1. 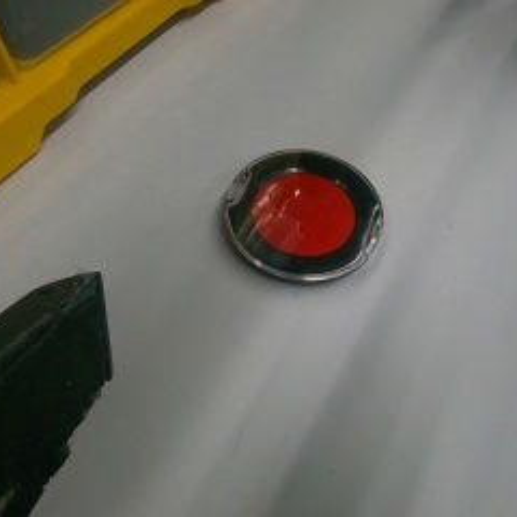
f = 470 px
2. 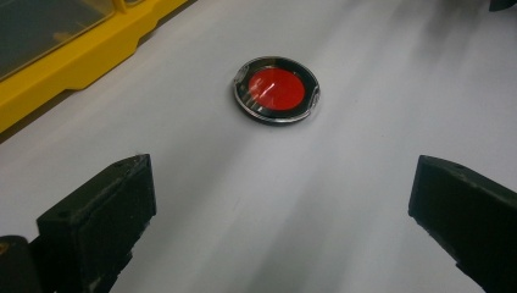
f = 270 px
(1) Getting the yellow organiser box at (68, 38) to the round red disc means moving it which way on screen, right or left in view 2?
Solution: right
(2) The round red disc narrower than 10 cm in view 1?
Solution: yep
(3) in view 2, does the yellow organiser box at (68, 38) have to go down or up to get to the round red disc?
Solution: down
